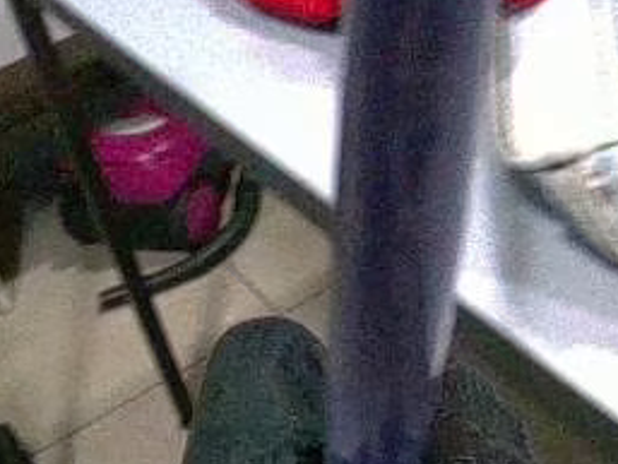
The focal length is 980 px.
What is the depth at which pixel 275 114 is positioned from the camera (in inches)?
12.06

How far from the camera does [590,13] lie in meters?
0.238

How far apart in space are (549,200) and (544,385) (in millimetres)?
50

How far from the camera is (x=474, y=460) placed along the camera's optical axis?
70 millimetres

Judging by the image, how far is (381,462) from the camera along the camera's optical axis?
0.204ft

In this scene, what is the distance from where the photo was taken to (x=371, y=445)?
61mm

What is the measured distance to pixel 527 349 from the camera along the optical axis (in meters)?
0.199

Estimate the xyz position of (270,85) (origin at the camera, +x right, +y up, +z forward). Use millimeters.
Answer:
(-13, 47, 320)

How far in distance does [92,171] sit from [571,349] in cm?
75.8

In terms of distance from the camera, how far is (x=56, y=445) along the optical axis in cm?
116.7

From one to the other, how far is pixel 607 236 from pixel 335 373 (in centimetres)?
15.4

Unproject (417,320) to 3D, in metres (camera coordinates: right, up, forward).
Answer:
(0.006, -0.005, 0.058)

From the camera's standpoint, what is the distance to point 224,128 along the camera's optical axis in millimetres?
314

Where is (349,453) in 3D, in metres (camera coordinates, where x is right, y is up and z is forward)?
(0.002, -0.014, 0.062)

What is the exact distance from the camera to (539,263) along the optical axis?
0.215 meters
